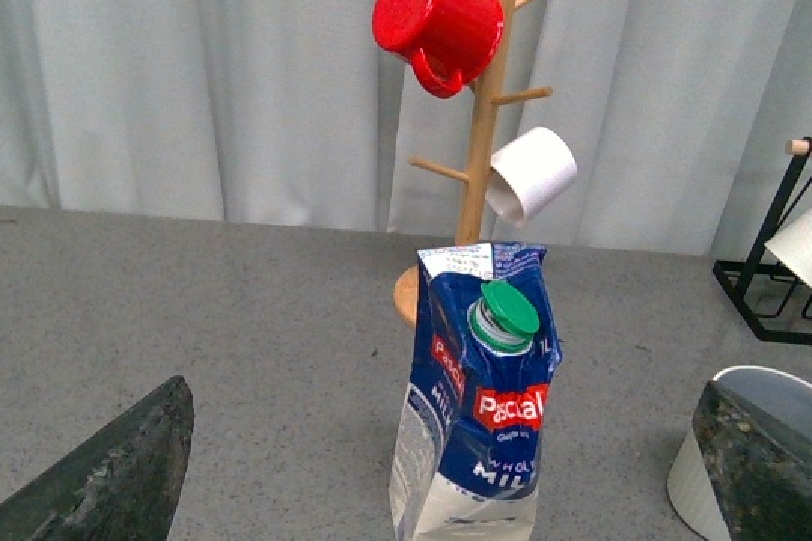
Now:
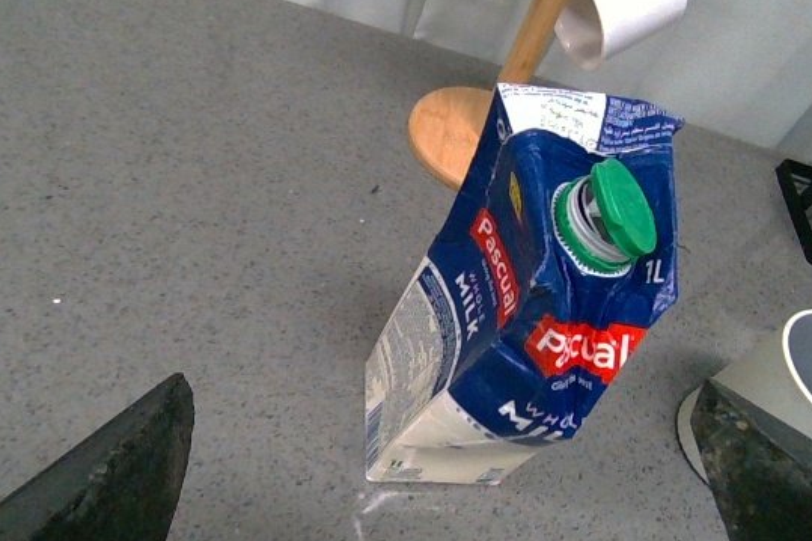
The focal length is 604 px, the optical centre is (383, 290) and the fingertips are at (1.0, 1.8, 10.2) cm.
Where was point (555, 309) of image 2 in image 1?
[480, 381]
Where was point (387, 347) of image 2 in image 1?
[399, 465]
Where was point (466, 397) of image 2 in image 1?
[449, 469]
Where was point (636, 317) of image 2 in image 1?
[540, 377]
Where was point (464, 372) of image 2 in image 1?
[445, 452]
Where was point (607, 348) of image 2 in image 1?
[529, 404]
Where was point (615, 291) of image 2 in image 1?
[524, 364]
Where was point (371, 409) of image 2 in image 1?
[397, 523]
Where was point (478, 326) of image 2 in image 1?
[450, 418]
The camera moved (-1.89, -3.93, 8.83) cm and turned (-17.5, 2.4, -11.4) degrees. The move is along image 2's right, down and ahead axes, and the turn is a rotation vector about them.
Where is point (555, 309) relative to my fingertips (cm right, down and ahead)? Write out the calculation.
Match in image 1: (480, 381)
Lens distortion: small
Without the rotation = (480, 381) rotated by (17.5, -2.4, 11.4) degrees = (453, 211)
Shift in x = 453 - 555 = -102 px
Pixels from centre = 453 - 383 = 70 px
Depth = (focal length * move right - pixels from centre * move ahead) / shift = (604 * (-1.89) - 70 * 8.83) / (-102) = (-1141.56 - 618.1) / (-102) = -1759.66 / (-102) = 17.3 cm
Right of the camera = (x - centre x) * depth / focal length = (555 - 383) * 17.3 / 604 = 4.9 cm
Down from the camera = (y - centre y) * depth / focal length = (309 - 290) * 17.3 / 604 = 0.5 cm
Offset = (right, down, depth) - fingertips = (4.9, 0.5, 17.3) - (1.0, 1.8, 10.2) = (3.9, -1.3, 7.1) cm
Is that point where the fingertips would close? no
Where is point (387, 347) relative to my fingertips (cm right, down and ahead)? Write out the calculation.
Match in image 1: (399, 465)
Lens distortion: small
Without the rotation = (399, 465) rotated by (17.5, -2.4, 11.4) degrees = (358, 274)
Shift in y = 274 - 347 = -73 px
Pixels from centre = 274 - 290 = -16 px
Depth = (focal length * move down - pixels from centre * move ahead) / shift = (604 * (-3.93) - (-16) * 8.83) / (-73) = (-2373.72 - (-141.28)) / (-73) = -2232.44 / (-73) = 30.6 cm
Right of the camera = (x - centre x) * depth / focal length = (387 - 383) * 30.6 / 604 = 0.2 cm
Down from the camera = (y - centre y) * depth / focal length = (347 - 290) * 30.6 / 604 = 2.9 cm
Offset = (right, down, depth) - fingertips = (0.2, 2.9, 30.6) - (1.0, 1.8, 10.2) = (-0.8, 1.1, 20.4) cm
Is that point where the fingertips would close? no
